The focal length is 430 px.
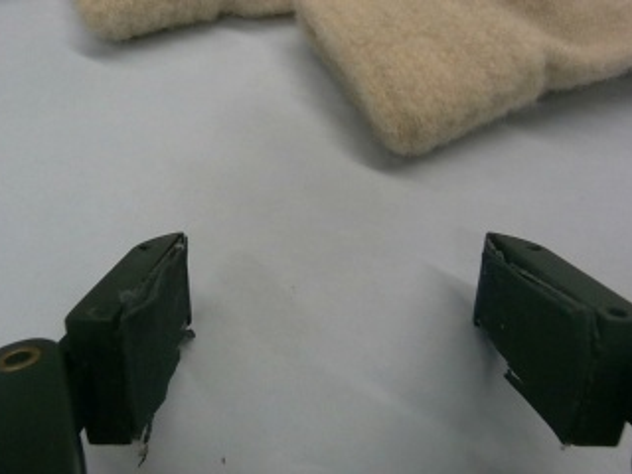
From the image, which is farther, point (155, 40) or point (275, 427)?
point (155, 40)

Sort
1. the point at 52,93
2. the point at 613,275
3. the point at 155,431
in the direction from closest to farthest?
the point at 155,431 → the point at 613,275 → the point at 52,93

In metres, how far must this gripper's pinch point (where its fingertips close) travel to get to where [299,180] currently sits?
0.03

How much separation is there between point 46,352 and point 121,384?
0.01 m

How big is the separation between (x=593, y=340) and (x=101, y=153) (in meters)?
0.13

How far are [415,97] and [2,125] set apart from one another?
0.431ft

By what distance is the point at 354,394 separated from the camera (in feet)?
0.34

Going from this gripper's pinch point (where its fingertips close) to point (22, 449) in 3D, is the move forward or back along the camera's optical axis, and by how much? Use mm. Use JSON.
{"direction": "back", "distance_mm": 67}

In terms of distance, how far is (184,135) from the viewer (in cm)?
13.7

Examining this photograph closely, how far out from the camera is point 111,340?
6.1 centimetres

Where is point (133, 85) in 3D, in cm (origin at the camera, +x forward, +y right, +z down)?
(14.6, -6.4, -5.3)

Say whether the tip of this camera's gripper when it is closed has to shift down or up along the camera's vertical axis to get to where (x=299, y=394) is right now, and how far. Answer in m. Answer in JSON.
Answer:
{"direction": "down", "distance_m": 0.031}

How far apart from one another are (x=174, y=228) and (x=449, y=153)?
3.47 inches

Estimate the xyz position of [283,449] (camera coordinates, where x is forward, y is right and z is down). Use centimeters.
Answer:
(9.7, -0.7, 4.8)

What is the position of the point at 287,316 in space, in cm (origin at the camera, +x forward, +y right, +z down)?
(11.1, -0.7, 2.1)

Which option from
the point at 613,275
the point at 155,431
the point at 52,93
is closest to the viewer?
the point at 155,431

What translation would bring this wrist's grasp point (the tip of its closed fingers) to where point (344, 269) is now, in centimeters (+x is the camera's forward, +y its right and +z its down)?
(0.6, 0.4, 0.2)

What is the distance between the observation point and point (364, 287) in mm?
116

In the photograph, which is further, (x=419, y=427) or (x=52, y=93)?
(x=52, y=93)

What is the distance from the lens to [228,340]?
10.7 cm

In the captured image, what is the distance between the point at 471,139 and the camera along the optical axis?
142mm

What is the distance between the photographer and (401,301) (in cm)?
11.5

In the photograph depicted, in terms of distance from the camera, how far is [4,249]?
115mm

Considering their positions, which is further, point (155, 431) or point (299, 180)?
point (299, 180)

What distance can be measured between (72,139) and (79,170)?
0.046 feet

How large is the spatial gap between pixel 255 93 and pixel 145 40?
0.05m

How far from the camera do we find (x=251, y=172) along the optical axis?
132mm
